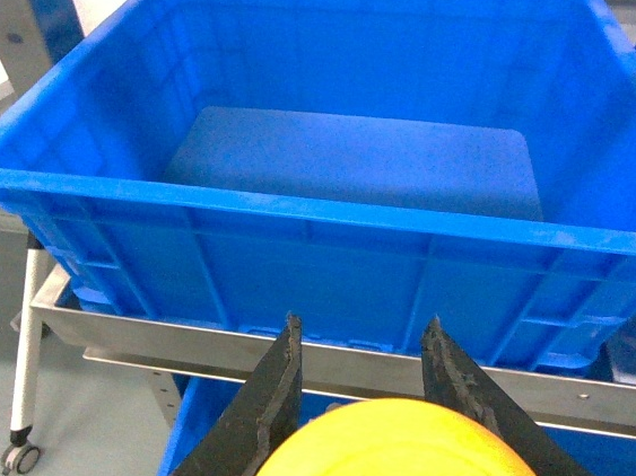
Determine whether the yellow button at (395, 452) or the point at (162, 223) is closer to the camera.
yellow button at (395, 452)

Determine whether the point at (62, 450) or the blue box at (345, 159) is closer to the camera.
blue box at (345, 159)

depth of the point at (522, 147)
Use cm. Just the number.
51.0

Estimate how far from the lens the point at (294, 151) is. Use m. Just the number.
0.522

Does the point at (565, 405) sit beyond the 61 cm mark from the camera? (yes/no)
no

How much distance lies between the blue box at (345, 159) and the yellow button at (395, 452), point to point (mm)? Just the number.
466

